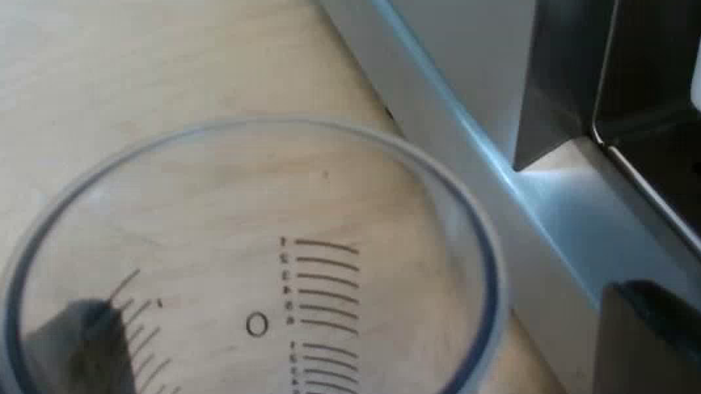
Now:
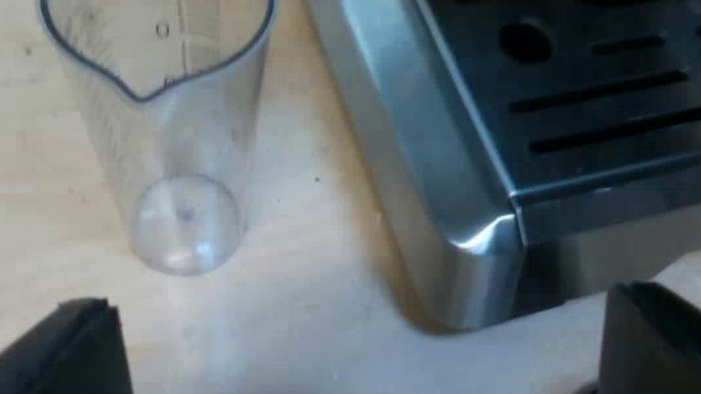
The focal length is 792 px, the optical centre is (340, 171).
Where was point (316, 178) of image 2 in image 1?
out of view
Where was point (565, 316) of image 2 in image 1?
out of view
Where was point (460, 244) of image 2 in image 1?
out of view
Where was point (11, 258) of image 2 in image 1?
out of view
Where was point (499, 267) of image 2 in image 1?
out of view
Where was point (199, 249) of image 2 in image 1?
out of view
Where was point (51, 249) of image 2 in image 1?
out of view
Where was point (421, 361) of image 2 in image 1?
out of view
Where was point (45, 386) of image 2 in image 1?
on the gripper
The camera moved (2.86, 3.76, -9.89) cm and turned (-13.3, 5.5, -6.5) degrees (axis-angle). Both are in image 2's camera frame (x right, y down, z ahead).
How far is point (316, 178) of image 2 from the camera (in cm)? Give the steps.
Match in image 1: out of view, so can't triangulate
Depth by eye ≈ 29.2 cm
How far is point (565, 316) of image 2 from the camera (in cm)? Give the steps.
Match in image 1: out of view, so can't triangulate
Depth by eye ≈ 27.7 cm
